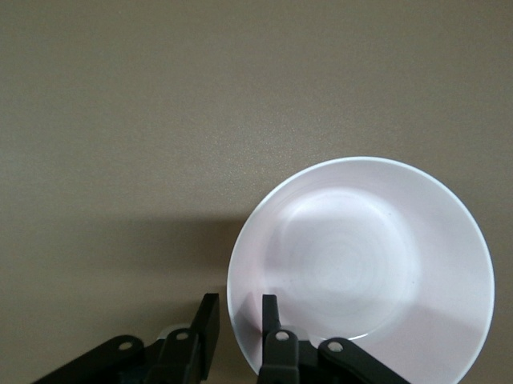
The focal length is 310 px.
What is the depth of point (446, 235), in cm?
15.0
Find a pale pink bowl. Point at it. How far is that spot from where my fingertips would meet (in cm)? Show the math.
Where the fingertips would meet: at (239, 312), depth: about 16.4 cm
Pale pink bowl: at (361, 271), depth: about 17.6 cm
Forward = object depth - fingertip depth = 17.6 - 16.4 = 1.2 cm
Right of the fingertips: about 6.8 cm
Down from the fingertips: about -1.9 cm
Distance = sqrt(forward^2 + right^2 + down^2) = sqrt(1.2^2 + 6.8^2 + (-1.9)^2) = 7.2 cm
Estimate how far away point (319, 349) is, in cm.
11.2
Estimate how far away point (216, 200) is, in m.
0.178
